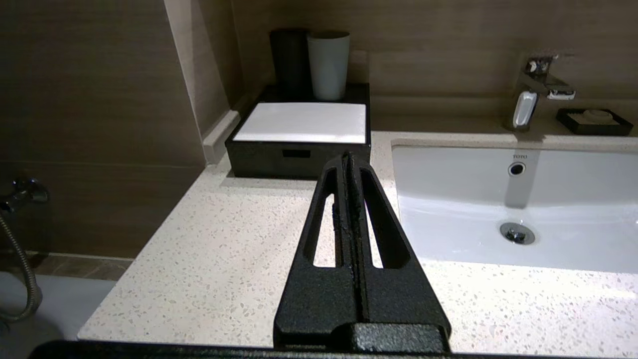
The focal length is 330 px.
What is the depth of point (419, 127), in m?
0.639
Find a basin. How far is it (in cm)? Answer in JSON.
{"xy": [472, 191], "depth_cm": 64.0}
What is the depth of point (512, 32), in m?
0.584
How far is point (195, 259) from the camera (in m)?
0.378
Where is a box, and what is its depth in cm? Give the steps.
Location: (293, 133)
Endpoints: (230, 134), (370, 130)
Span in pixels = √((370 − 230)² + (134 − 130)²) = 140 px
Actual span ≈ 21.1 cm
Distance = focal length × actual span / span in pixels = 330 × 21.1 / 140 = 49.7 cm
